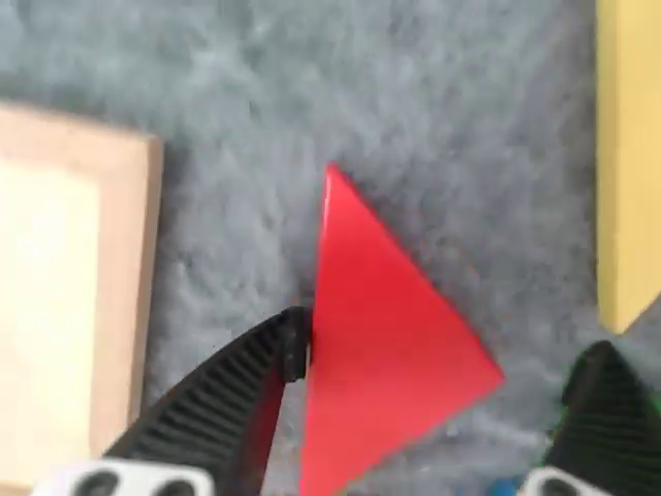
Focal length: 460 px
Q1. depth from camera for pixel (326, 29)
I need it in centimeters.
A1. 10.4 centimeters.

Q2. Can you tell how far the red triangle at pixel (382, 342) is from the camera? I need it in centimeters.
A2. 11.8 centimeters.

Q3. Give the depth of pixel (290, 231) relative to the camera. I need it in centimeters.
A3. 11.8 centimeters.

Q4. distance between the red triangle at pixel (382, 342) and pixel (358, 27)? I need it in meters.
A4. 0.075 meters.

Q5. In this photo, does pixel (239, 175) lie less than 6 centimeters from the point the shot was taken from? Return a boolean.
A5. False

